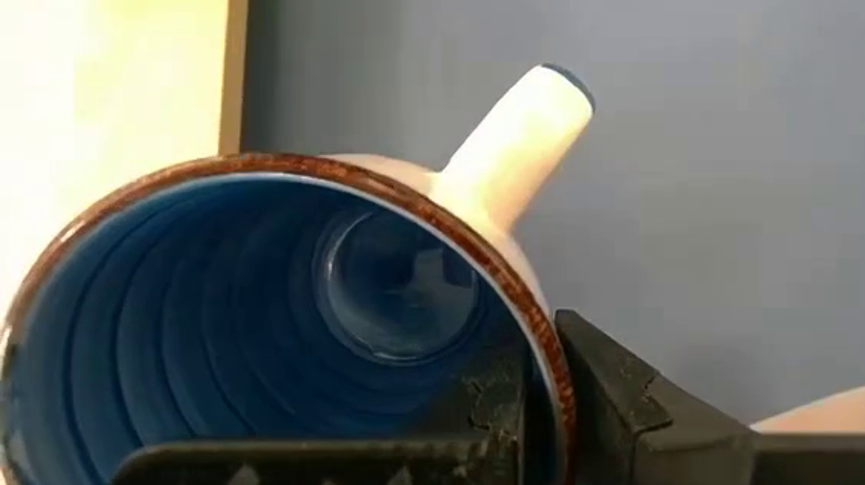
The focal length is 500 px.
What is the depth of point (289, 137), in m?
0.24
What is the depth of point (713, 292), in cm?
19.6
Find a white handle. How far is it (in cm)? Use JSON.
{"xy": [510, 154], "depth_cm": 9.3}
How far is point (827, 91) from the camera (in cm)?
20.4
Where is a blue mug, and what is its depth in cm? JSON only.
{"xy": [265, 300], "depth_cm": 12.1}
